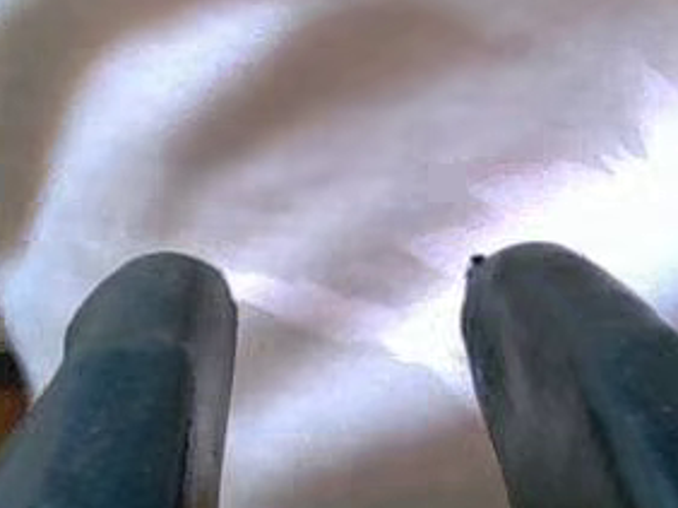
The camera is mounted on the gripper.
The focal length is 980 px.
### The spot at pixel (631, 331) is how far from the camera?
76 mm

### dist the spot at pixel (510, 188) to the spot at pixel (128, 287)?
86 mm

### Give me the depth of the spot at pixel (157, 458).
63 mm

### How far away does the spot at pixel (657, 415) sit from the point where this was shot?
67 mm

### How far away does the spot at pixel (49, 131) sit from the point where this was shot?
197 mm

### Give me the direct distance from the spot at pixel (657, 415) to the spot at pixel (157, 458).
34 mm

